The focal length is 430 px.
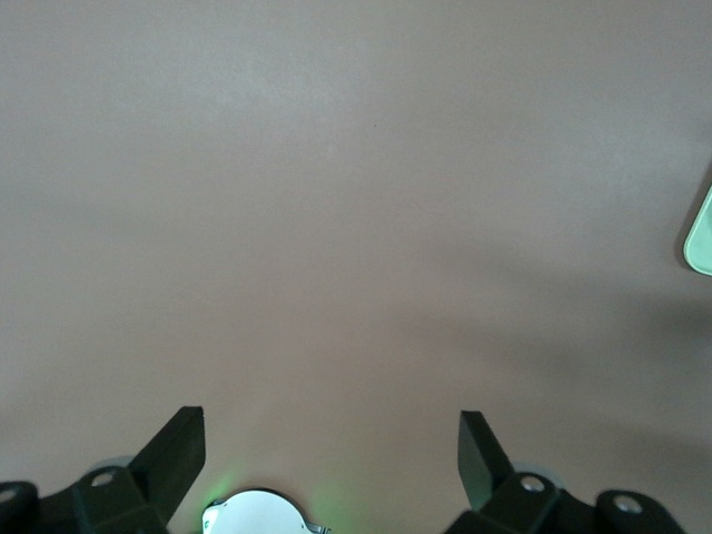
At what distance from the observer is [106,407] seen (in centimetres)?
66.1

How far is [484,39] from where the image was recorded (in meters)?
0.502

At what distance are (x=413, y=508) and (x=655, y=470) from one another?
0.355 m

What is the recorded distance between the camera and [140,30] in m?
0.527

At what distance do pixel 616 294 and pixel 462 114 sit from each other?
1.013ft

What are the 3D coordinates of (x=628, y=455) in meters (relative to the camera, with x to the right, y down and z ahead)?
(0.384, 0.263, 0.611)

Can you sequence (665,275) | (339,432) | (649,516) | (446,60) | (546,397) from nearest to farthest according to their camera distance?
(649,516) → (446,60) → (665,275) → (546,397) → (339,432)

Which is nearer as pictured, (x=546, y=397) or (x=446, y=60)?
(x=446, y=60)

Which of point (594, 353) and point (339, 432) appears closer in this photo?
point (594, 353)

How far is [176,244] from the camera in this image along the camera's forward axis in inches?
23.20

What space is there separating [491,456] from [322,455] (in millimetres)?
587

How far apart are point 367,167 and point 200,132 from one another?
219 mm

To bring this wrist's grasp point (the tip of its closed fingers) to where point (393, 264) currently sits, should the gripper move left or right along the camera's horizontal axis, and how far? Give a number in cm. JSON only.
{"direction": "right", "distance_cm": 5.5}

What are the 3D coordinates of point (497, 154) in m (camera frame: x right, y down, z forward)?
(0.171, -0.146, 0.531)

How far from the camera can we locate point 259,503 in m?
0.657

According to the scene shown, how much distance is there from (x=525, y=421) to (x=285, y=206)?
450 mm

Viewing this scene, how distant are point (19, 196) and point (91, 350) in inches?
9.38

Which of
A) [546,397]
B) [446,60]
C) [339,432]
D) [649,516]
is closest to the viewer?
[649,516]

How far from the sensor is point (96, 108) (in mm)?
554

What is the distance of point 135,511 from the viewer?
0.088m

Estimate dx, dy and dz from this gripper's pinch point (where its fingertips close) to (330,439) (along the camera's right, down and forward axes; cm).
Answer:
(-3.2, 19.0, 48.0)

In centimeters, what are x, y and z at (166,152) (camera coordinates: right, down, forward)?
(-25.3, -15.6, 56.1)

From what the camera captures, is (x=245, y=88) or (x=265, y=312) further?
(x=265, y=312)

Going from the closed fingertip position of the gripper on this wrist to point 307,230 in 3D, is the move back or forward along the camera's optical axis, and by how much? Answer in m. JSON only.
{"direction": "forward", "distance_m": 0.407}

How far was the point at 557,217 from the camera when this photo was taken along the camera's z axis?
54.4cm

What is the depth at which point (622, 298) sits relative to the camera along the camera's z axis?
1.841 ft

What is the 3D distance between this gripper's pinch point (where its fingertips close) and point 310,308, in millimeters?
436
